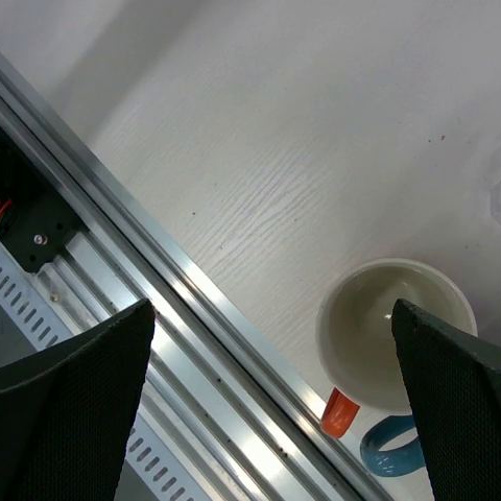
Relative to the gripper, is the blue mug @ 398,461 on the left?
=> Nope
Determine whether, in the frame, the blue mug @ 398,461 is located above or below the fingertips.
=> Below
